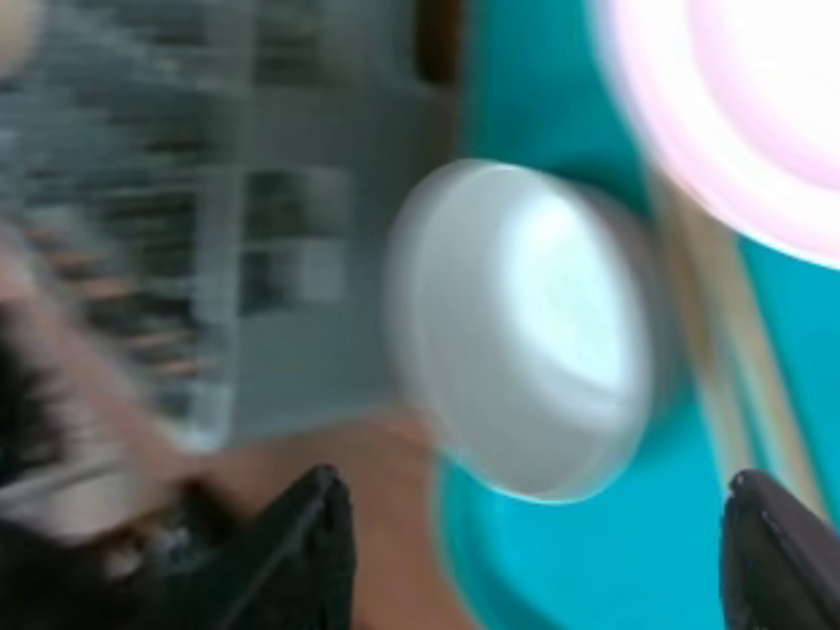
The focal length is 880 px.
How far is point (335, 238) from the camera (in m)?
0.38
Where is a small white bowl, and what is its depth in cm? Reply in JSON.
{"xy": [526, 308], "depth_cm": 36.5}
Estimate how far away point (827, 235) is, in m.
0.26
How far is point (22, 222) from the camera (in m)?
0.58
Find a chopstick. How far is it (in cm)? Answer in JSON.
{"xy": [698, 243], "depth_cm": 30.2}
